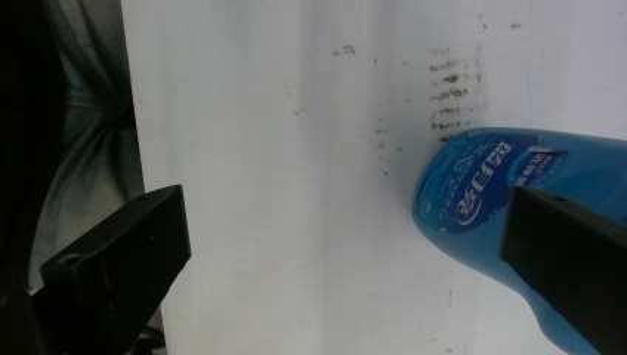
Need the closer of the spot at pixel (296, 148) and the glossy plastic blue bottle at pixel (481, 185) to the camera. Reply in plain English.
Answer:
The glossy plastic blue bottle, by the look of it.
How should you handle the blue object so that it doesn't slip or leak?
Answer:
Grip it firmly around its body without squeezing too hard, and keep it from tipping if it may be open.
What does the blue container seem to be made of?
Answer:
It seems to be made of smooth, glossy plastic.
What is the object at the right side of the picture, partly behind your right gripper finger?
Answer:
It is a blue bottle with a dark blue label that has white Chinese characters on it.
